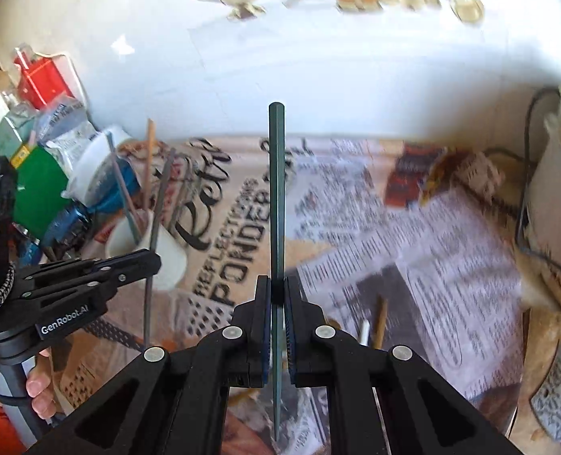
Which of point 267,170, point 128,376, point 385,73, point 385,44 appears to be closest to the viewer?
point 128,376

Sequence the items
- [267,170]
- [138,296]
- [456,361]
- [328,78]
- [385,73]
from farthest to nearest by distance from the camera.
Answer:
[267,170]
[138,296]
[328,78]
[385,73]
[456,361]

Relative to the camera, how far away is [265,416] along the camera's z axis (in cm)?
20.4

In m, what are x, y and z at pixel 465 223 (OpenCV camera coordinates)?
(0.251, -0.004, 0.268)

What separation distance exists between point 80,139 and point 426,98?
0.634m

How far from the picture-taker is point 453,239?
26.2 cm

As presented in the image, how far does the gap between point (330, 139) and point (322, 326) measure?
0.315 meters

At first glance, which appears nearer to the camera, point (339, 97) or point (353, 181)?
point (339, 97)

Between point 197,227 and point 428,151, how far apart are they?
1.218ft

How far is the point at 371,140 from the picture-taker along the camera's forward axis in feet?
1.071

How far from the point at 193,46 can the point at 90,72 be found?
0.967 ft

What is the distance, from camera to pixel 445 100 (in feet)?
0.813

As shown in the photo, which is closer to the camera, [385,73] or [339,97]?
[385,73]

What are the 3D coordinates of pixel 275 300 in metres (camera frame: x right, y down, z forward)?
(-0.002, 0.035, 0.115)

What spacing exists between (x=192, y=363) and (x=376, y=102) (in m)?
0.354

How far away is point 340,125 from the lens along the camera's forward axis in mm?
348

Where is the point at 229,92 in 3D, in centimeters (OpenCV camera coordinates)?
(-8.1, -21.6, 35.0)

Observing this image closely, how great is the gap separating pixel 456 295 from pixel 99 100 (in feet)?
2.476

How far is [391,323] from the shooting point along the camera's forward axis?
0.231 meters

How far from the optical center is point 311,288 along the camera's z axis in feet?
0.918

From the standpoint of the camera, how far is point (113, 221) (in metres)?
0.421

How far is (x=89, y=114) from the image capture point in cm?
45.1
